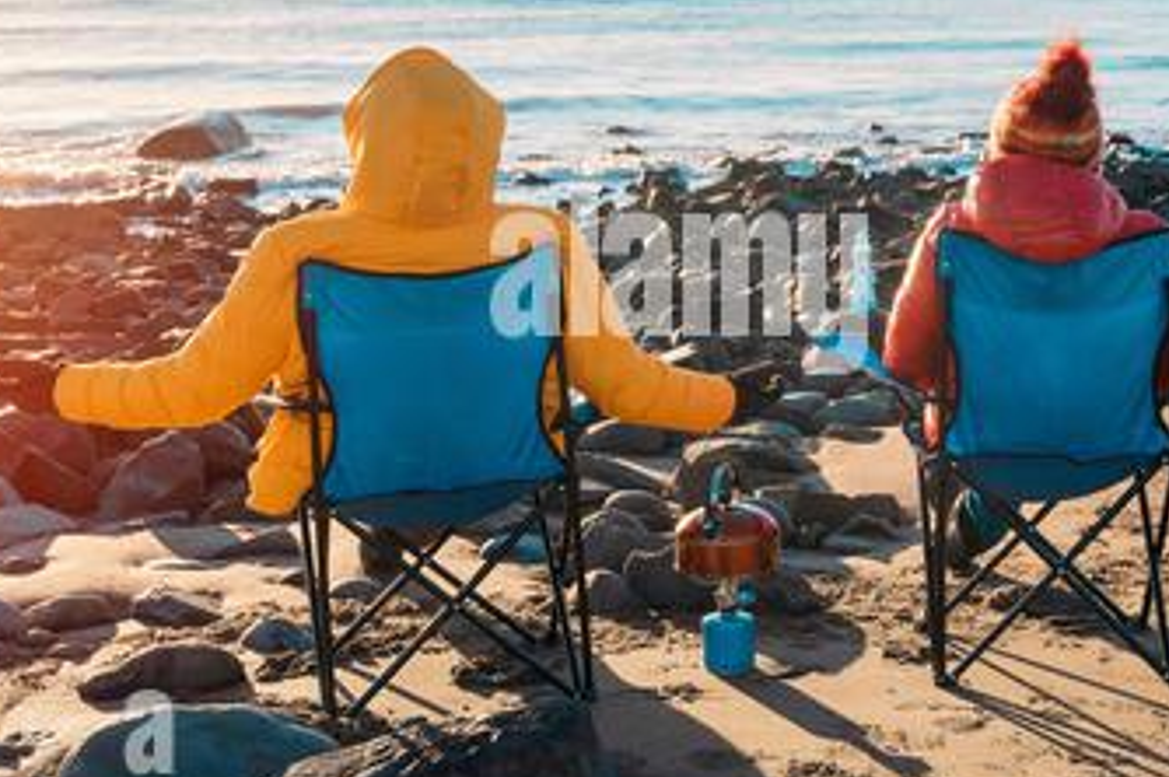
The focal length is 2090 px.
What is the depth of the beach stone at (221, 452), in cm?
846.1
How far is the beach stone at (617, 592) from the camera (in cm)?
626.6
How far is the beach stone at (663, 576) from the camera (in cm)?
626.2
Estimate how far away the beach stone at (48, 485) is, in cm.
816.4
